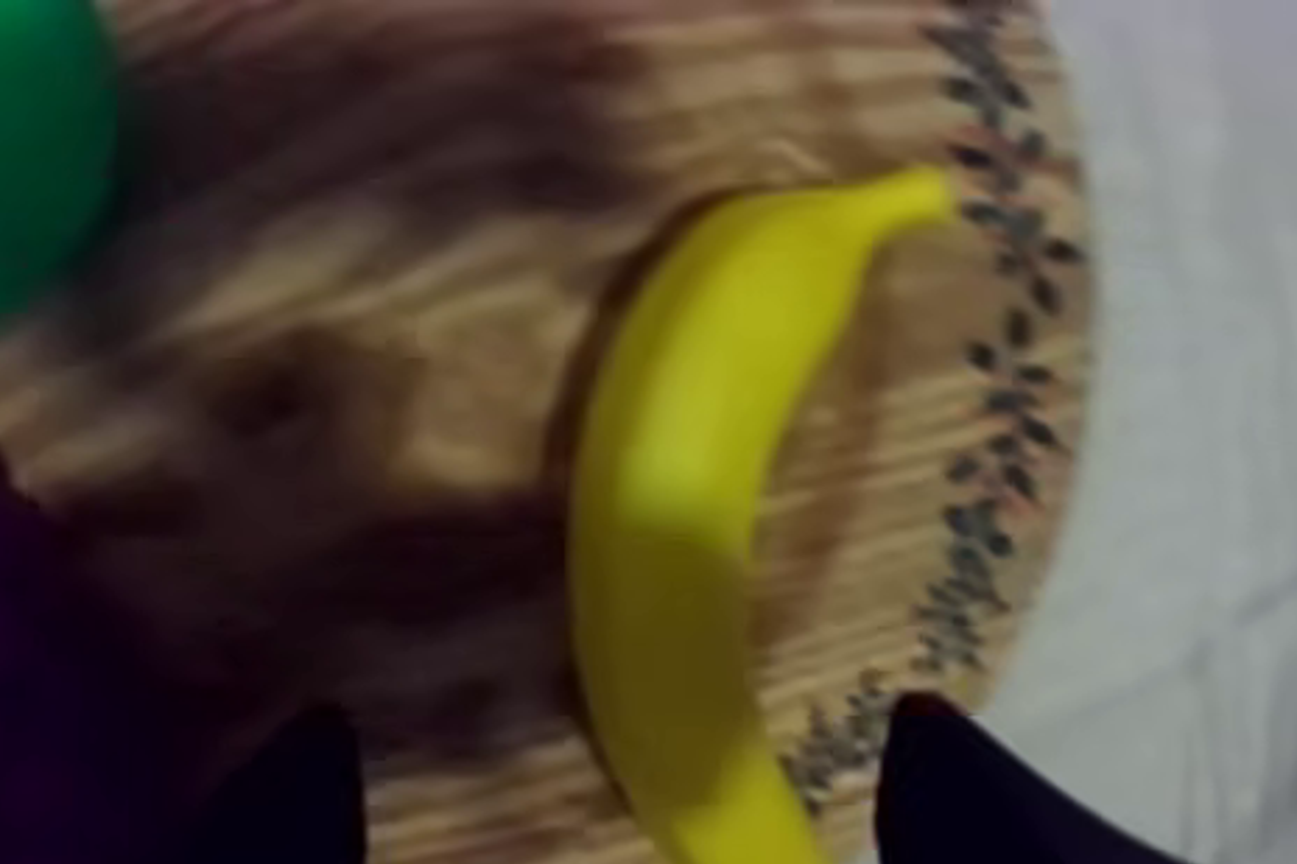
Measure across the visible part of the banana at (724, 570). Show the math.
Real span ≈ 12.6 cm
Edge pixels: (675, 861), (789, 194)
Span in the image = √((789 - 675)² + (861 - 194)²) = 677 px
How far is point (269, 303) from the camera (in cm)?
19.4
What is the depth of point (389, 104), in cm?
18.8
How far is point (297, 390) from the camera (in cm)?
19.9
